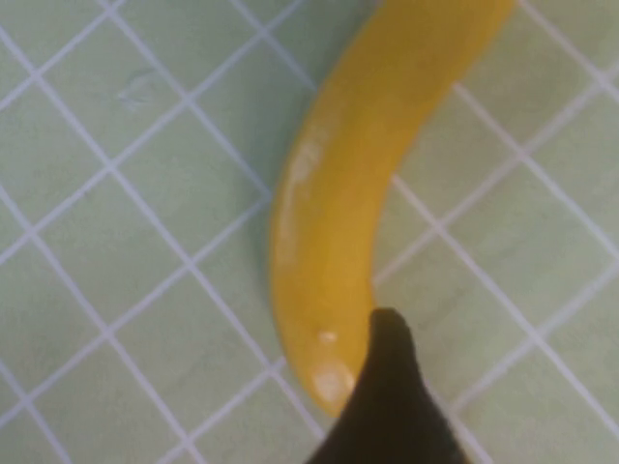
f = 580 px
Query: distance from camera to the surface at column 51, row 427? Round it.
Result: 9 in
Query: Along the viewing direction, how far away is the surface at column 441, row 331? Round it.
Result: 9 in
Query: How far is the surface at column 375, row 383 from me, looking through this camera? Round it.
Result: 3 in
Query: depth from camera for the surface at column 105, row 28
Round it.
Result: 10 in
